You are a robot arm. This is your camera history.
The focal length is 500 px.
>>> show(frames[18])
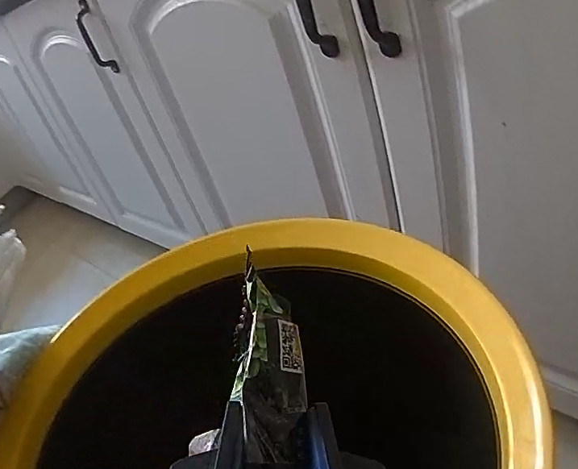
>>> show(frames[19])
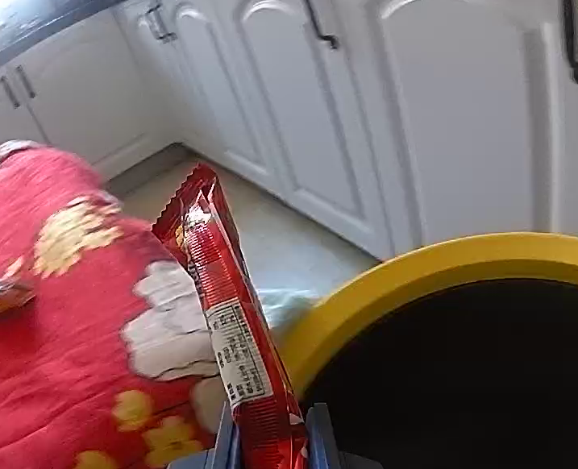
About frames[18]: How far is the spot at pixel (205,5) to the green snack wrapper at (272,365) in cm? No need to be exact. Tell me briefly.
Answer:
Around 47 cm, point to point.
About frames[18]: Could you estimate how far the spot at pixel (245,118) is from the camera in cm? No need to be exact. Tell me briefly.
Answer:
About 58 cm.
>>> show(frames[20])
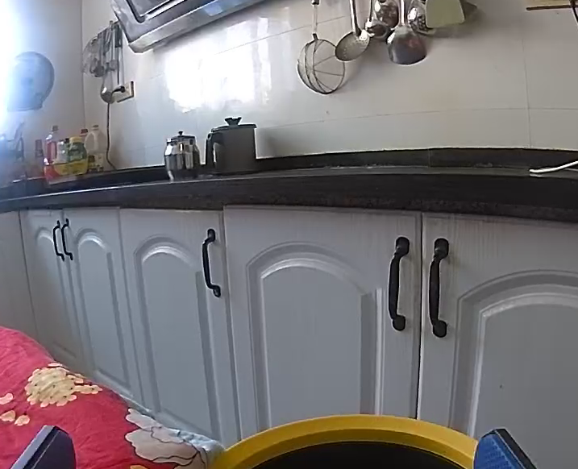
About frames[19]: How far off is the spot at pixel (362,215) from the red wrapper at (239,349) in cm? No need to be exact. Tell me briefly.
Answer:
They're about 82 cm apart.
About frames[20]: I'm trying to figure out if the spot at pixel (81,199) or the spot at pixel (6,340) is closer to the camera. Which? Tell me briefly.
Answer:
The spot at pixel (6,340) is in front.
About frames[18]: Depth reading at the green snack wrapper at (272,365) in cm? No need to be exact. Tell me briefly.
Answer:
About 12 cm from the camera.
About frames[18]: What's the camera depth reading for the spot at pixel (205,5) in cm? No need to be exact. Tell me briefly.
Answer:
Maybe 48 cm.
